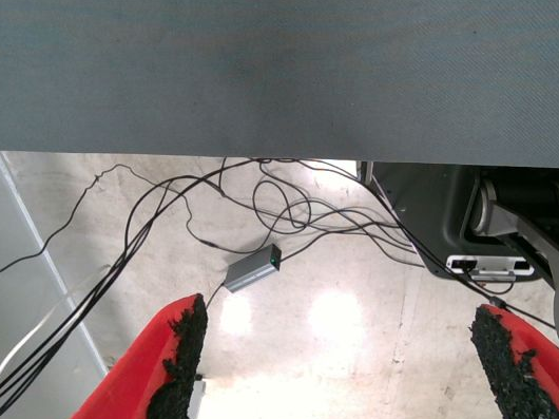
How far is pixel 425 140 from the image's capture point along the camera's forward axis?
19.8 centimetres

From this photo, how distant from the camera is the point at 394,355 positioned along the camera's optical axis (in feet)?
5.705

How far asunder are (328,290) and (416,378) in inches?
27.96

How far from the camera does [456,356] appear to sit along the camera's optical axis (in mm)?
1711

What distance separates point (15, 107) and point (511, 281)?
3.470 feet

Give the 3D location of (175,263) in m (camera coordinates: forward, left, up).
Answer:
(1.523, 0.379, -0.198)

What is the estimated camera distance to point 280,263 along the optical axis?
138.7 cm

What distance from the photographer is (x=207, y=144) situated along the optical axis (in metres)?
0.210

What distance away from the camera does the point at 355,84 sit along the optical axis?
18.5 cm

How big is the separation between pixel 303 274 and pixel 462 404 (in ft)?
3.841

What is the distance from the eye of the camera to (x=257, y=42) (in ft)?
0.587

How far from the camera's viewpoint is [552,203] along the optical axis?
0.781 meters

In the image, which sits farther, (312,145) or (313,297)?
(313,297)

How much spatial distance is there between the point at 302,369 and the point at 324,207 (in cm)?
91.7

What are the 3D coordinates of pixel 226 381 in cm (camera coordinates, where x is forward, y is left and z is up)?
(196.7, 25.5, -82.7)

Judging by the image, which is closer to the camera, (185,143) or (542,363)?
(542,363)

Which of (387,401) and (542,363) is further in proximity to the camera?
(387,401)

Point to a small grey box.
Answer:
(252, 269)
